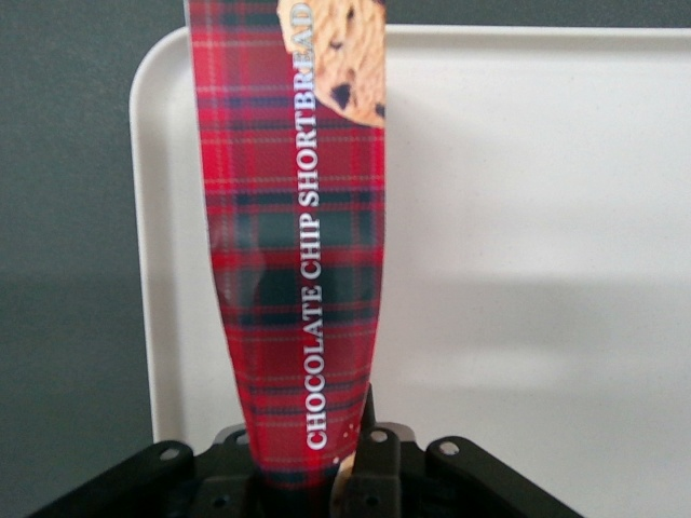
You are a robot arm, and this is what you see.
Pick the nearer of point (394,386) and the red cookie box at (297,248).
the red cookie box at (297,248)
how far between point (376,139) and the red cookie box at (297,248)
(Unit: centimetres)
around 2.7 cm
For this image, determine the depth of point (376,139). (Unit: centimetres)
around 8.1 cm
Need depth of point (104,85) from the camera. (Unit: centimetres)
around 17.8 cm
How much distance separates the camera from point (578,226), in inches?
around 7.4 in
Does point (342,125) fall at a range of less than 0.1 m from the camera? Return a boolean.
true
